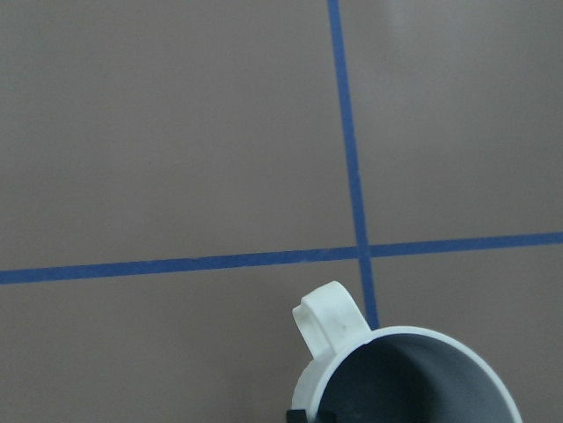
[request] What is the depth value of the surface at (x=82, y=69), in cm? Tell me briefly.
[reply] The depth at the surface at (x=82, y=69) is 33.2 cm.
[request] Find the depth of the surface at (x=544, y=168). Use cm. Tell me briefly.
[reply] The surface at (x=544, y=168) is at a depth of 36.3 cm.
[request] Can you measure the surface at (x=209, y=261) to the surface at (x=137, y=109), in cm? Answer in a sentence.
[reply] A straight line from the surface at (x=209, y=261) to the surface at (x=137, y=109) would be 13.6 cm long.
[request] please estimate depth for the surface at (x=240, y=361)
Use cm. Answer in a sentence.
[reply] Along the camera's viewing axis, the surface at (x=240, y=361) is 30.6 cm out.
